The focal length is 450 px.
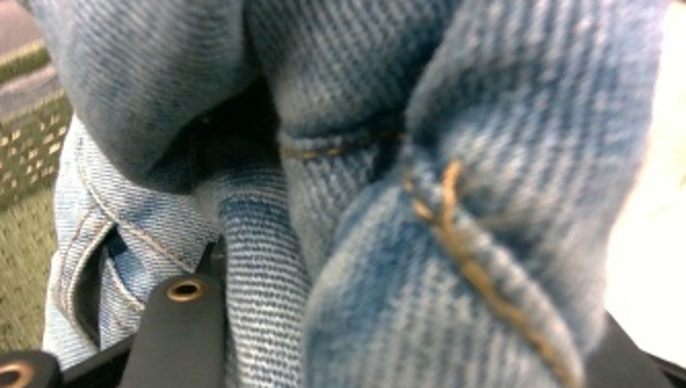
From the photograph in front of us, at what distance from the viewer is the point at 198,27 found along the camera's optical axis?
61 millimetres

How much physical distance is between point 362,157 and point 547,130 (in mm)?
24

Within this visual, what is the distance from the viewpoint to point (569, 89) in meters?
0.051

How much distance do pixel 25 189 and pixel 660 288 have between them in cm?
51.8

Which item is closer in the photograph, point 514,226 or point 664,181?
point 514,226

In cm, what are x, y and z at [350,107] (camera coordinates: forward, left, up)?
(6.2, -0.1, 1.2)

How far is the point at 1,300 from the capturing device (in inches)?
12.32

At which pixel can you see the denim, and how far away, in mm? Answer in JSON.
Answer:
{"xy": [387, 146], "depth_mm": 64}

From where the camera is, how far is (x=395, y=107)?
6.3 centimetres

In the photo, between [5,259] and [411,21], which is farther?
[5,259]

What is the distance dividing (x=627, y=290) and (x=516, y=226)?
35.9cm

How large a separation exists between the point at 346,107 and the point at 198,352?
4.5cm

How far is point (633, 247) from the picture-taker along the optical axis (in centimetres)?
37.1

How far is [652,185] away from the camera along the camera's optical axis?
1.325 ft

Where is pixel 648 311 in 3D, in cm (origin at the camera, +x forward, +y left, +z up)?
(33.9, -21.9, -8.4)

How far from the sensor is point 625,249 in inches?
14.54

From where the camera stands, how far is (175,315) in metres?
0.077
